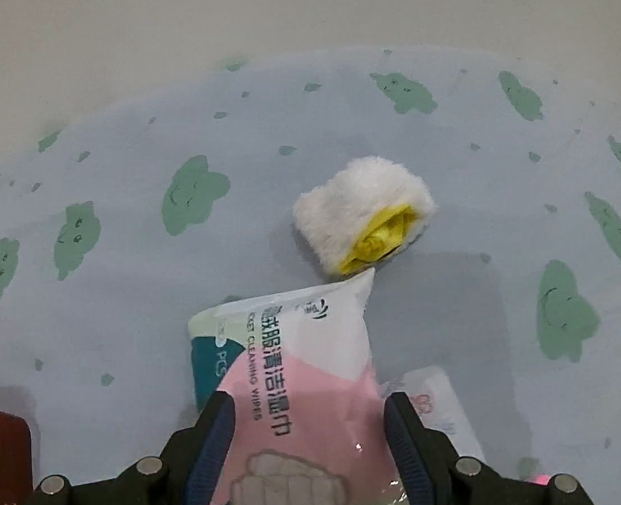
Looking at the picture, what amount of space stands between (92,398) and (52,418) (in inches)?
1.35

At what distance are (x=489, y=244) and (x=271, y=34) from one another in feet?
0.792

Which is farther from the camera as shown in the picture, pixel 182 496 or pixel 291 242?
pixel 291 242

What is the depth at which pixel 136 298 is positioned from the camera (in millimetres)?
171

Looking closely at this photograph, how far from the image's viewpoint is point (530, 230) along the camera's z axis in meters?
0.178

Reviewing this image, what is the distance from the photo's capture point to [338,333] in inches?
4.76

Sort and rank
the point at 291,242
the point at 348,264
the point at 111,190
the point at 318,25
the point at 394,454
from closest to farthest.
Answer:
the point at 394,454
the point at 348,264
the point at 291,242
the point at 111,190
the point at 318,25

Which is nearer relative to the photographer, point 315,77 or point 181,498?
point 181,498

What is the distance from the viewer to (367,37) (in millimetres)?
264

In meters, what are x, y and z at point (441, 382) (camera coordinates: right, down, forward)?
(0.054, 0.052, 0.126)

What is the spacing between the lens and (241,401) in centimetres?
11.3

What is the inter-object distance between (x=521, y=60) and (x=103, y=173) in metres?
0.398

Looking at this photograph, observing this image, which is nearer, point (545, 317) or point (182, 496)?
point (182, 496)

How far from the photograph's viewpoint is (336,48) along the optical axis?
0.899 ft

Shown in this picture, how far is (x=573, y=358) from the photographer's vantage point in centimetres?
13.6

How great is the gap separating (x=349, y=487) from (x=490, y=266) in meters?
0.131

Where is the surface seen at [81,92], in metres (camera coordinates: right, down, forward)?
(-0.220, -0.167, 0.260)

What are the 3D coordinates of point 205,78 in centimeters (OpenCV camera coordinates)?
(-9.5, -16.4, 28.2)

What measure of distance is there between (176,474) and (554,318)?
184 millimetres

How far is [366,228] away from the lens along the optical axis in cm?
14.4

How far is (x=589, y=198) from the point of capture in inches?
7.52

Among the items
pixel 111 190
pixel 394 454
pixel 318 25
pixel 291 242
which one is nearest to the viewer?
pixel 394 454

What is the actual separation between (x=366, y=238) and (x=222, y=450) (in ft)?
0.325
